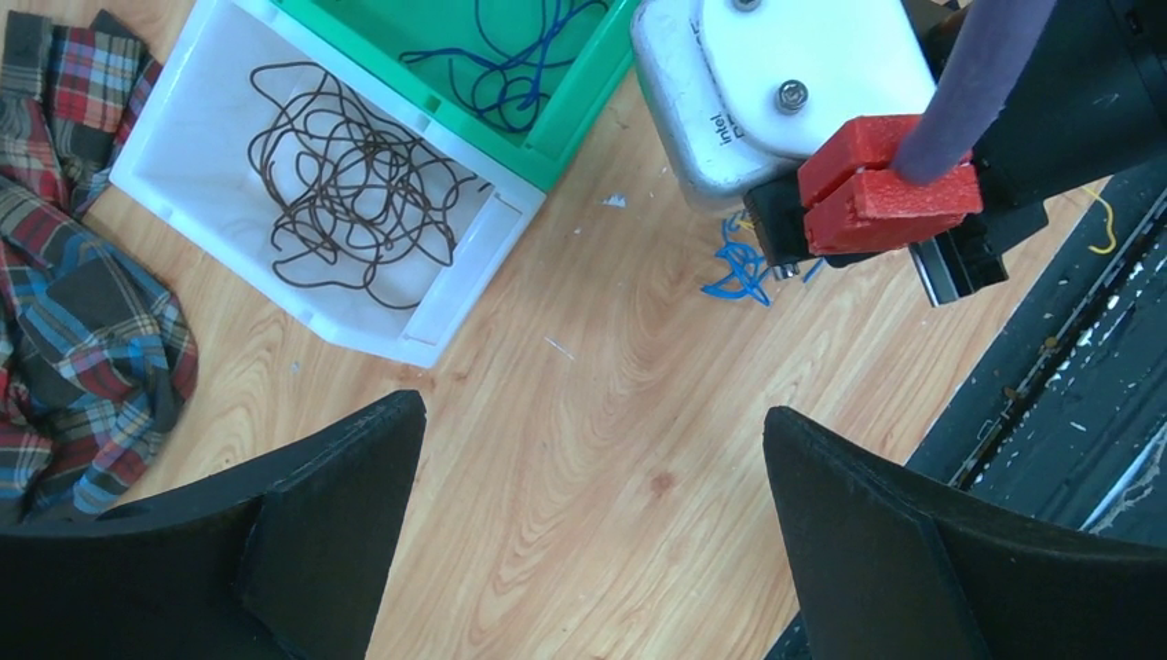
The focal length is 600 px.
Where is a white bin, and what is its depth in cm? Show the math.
Pixel: (183, 172)
Edges: (247, 281), (384, 86)
Span in the image = sqrt((384 - 247)^2 + (281 - 86)^2) = 238 px
Physical span ≈ 11.8 cm
Distance from the camera = focal length * physical span / span in the image = 600 * 11.8 / 238 = 29.7 cm
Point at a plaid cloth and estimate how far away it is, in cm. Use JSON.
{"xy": [99, 356], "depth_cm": 37.5}
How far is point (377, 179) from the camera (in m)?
0.354
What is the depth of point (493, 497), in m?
0.383
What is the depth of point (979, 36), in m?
0.075
